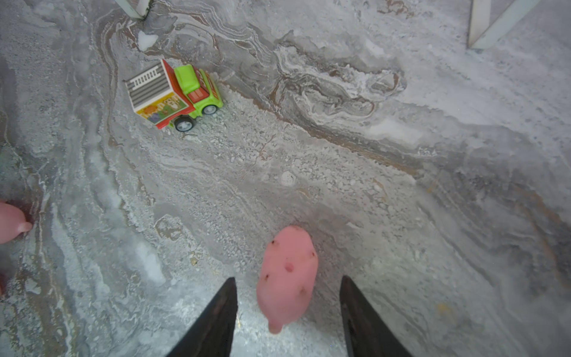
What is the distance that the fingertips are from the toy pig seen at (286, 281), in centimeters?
0.3
